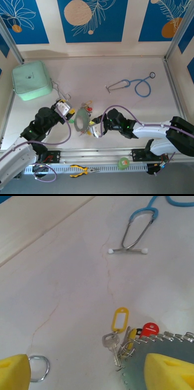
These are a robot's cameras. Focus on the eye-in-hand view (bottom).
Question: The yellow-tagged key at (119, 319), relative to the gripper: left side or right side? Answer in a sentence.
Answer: Measured against the claw, the yellow-tagged key at (119, 319) lies right.

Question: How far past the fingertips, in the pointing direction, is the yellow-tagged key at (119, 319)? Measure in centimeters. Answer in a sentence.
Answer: In the pointing direction, the distance still to close between the jaws and the yellow-tagged key at (119, 319) is 19.2 cm.

